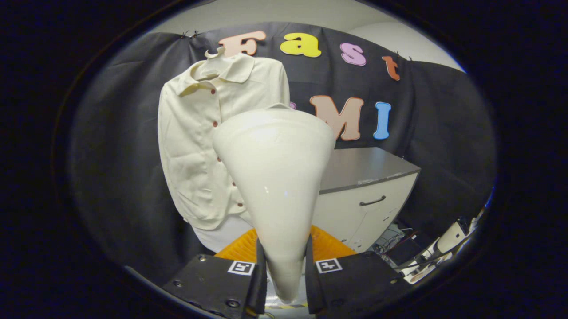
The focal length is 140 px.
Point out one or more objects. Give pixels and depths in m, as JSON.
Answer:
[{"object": "steamer", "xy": [275, 177], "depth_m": 0.097}, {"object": "cabinet", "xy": [368, 195], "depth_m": 0.373}, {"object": "shirt", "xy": [199, 133], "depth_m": 0.301}]

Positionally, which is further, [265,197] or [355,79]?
[355,79]

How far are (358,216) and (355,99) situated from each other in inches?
27.28

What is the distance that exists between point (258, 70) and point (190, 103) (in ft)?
0.649

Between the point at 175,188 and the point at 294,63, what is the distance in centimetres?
80.6

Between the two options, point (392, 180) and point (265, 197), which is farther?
point (392, 180)

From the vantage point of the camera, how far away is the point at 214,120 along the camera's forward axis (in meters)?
0.295

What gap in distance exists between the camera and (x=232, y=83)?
272 mm

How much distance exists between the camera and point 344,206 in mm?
374

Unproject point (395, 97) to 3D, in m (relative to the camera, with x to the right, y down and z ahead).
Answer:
(0.757, -0.534, 0.677)

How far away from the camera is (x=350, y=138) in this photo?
0.777 m

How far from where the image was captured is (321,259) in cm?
7.3

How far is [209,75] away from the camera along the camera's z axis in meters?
0.256

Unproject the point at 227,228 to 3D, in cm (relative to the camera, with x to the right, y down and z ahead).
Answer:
(-20.0, 25.0, 39.7)

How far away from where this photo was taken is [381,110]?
714 millimetres

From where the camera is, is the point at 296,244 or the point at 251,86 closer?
the point at 296,244

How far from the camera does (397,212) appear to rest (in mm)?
486

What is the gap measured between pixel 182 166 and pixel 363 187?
0.499 metres
